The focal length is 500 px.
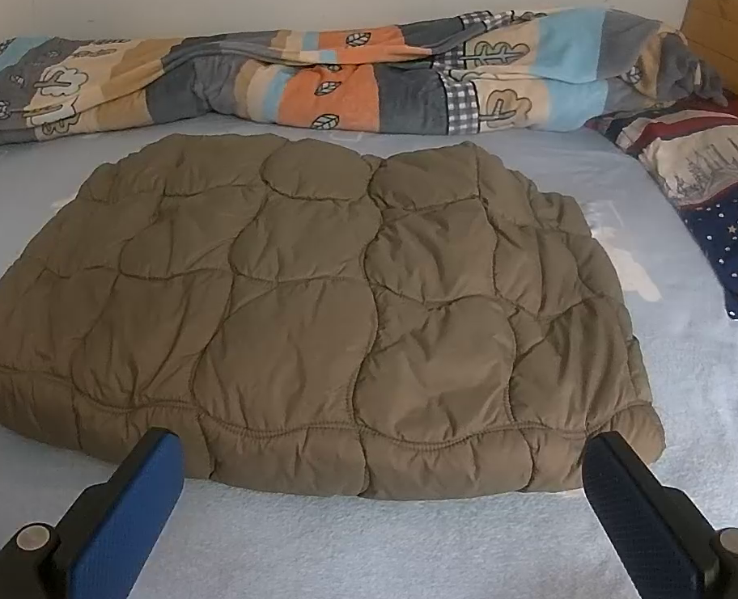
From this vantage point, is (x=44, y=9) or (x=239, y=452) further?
(x=44, y=9)

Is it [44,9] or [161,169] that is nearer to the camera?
[161,169]

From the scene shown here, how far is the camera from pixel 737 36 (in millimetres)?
848

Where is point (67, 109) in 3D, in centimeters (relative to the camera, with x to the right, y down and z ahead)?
(-59.3, -36.8, 79.2)

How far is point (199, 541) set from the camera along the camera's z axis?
0.950 ft

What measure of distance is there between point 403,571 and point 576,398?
0.515 ft

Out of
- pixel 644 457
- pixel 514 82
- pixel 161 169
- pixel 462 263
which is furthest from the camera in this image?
pixel 514 82

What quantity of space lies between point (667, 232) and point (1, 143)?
1247 millimetres

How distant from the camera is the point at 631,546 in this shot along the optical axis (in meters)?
0.077

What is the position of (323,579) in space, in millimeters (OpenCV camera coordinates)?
(-30, 176, 277)

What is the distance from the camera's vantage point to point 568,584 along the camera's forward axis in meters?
0.271

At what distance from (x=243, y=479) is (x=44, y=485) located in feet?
0.562

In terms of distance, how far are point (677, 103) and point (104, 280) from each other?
103.6cm

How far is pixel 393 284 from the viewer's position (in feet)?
1.096

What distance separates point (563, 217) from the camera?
1.474 ft

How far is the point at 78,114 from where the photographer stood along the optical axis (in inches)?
31.52

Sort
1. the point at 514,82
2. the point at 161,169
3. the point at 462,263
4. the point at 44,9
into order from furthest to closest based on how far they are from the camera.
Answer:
the point at 44,9 > the point at 514,82 > the point at 161,169 > the point at 462,263

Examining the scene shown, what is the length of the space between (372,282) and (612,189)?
573 mm

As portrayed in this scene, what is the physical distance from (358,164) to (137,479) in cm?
38.4

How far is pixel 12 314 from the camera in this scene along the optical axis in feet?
1.029

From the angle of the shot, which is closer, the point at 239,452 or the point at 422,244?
the point at 239,452

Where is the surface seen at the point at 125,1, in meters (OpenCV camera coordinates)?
(-0.690, -0.830, 1.088)

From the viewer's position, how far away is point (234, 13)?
1.140 metres
